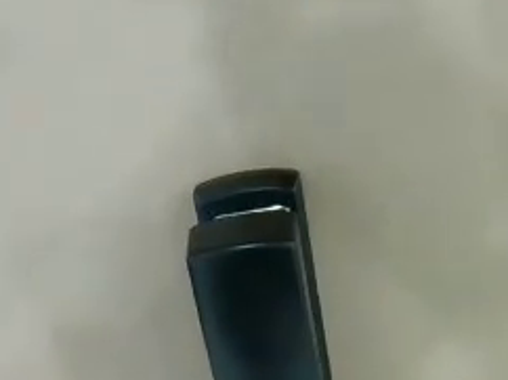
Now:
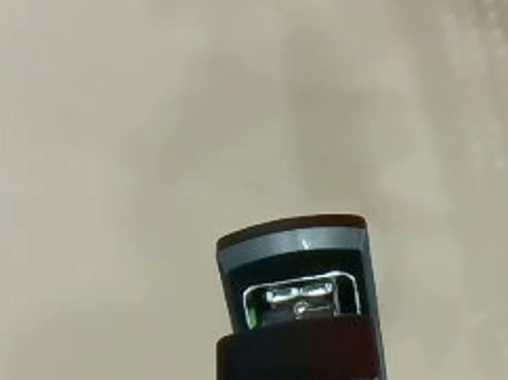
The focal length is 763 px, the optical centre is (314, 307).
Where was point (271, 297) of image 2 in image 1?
moved
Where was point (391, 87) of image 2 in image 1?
[431, 2]
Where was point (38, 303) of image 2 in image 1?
out of view
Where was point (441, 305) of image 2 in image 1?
out of view
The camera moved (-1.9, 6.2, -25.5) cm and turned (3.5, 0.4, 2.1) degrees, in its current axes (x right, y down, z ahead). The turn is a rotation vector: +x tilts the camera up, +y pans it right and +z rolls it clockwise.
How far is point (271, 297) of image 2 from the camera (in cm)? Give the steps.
Same point in image 1: it moved, so can't triangulate
Estimated depth ~ 15.1 cm
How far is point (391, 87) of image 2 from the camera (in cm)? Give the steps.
Same point in image 1: (431, 2)
Lens distortion: too large to triangulate
Estimated depth ~ 47.5 cm
